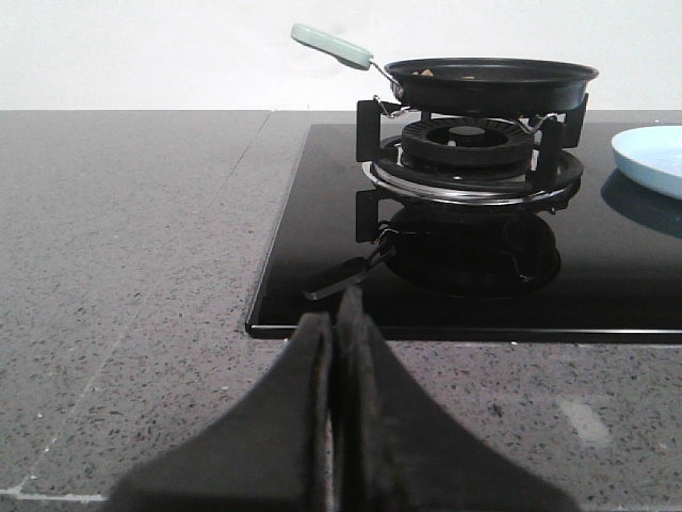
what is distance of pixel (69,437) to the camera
19.5 centimetres
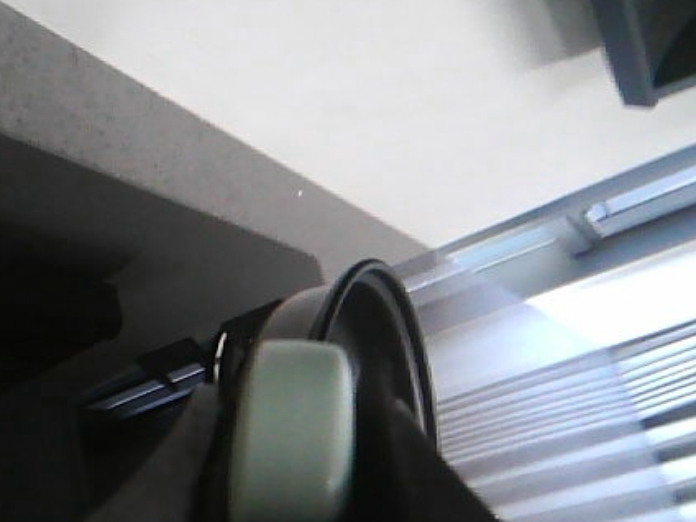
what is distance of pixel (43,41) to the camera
51.0 centimetres
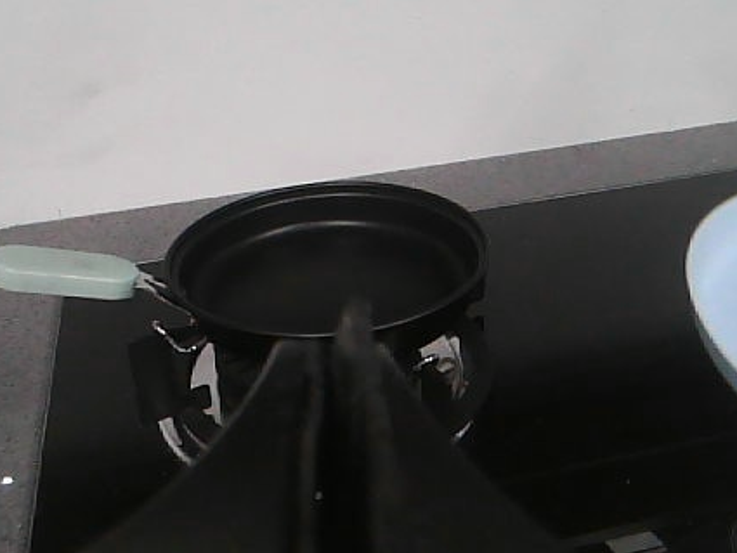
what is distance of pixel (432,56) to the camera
69.1 centimetres
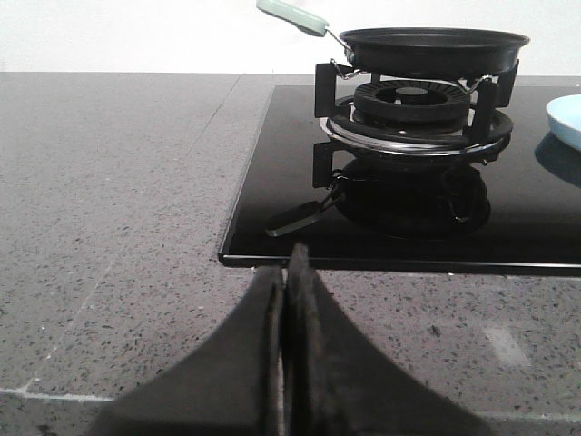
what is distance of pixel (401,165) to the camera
35.9 centimetres
